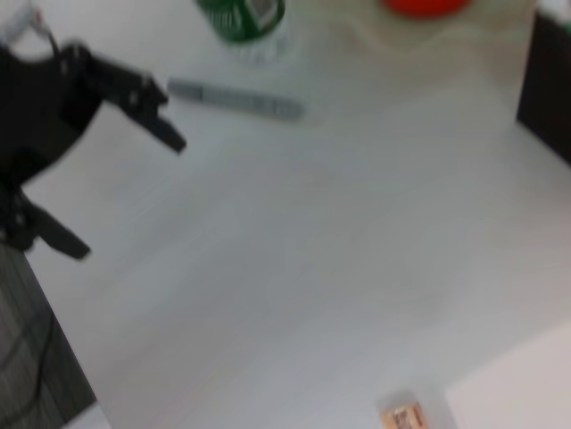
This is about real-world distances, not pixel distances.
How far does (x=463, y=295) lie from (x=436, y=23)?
0.202 metres

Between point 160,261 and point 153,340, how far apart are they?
56mm

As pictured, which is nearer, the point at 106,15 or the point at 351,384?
the point at 351,384

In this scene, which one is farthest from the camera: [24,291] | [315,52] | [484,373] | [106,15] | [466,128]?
[24,291]

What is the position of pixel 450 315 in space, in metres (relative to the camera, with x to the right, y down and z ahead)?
(0.094, 0.059, 0.322)

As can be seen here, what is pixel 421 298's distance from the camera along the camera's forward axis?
330 millimetres

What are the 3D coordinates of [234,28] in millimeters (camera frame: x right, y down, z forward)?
(-41, -133, 387)

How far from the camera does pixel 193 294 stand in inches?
14.65

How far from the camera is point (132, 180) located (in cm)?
42.2

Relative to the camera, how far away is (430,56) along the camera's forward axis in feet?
1.285

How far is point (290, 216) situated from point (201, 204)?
7.0 cm

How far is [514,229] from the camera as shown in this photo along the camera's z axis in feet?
1.084

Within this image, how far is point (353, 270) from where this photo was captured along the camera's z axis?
34.7 cm

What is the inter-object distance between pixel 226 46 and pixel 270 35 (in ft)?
0.186

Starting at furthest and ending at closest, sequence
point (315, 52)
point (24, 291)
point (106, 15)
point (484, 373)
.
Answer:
point (24, 291) > point (106, 15) > point (315, 52) > point (484, 373)

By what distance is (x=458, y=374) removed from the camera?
31.0 centimetres

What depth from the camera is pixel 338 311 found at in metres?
0.340

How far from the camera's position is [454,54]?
38.7cm

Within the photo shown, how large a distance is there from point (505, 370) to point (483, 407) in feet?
0.080

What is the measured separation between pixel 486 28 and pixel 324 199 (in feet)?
0.553

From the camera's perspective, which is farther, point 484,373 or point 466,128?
point 466,128

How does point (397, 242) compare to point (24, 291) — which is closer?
point (397, 242)

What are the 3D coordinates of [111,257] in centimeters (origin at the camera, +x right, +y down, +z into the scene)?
(-13.3, 3.1, 40.1)
